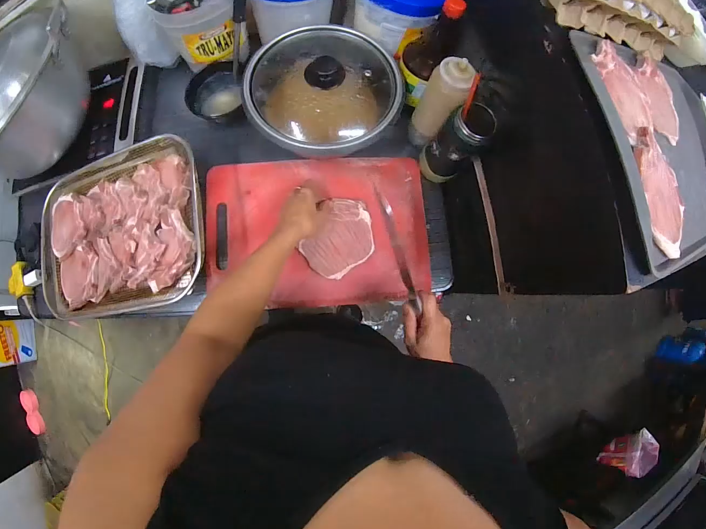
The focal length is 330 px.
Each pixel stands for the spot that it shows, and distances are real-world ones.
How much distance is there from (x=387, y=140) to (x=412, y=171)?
0.10m

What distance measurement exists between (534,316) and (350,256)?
47.11 inches

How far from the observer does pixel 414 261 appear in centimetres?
57.0

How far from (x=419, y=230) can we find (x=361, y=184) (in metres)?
0.13

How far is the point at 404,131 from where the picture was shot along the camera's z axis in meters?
0.62

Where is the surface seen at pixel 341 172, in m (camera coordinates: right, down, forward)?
(-0.021, -0.167, 0.589)

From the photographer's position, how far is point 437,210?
1.978ft

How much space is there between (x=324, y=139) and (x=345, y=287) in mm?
247

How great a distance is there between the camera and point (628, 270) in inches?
9.99

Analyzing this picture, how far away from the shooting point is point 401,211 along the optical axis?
584mm

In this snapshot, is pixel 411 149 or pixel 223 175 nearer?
pixel 223 175

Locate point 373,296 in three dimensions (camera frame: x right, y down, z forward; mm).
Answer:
(35, 56, 578)

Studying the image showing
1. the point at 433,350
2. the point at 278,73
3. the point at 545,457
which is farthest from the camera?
the point at 545,457

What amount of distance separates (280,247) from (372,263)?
0.19m

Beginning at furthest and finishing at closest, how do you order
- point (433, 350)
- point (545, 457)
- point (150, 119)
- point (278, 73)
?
point (545, 457) → point (150, 119) → point (278, 73) → point (433, 350)

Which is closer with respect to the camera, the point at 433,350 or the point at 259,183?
the point at 433,350

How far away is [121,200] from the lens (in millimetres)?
477

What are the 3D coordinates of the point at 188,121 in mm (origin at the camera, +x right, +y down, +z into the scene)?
(-323, -280, 551)

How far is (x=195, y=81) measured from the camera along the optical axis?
521mm

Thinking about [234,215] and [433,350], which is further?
[234,215]

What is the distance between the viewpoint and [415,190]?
1.926 ft

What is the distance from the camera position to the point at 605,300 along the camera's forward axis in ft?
4.47

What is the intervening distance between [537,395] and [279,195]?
1.58 m
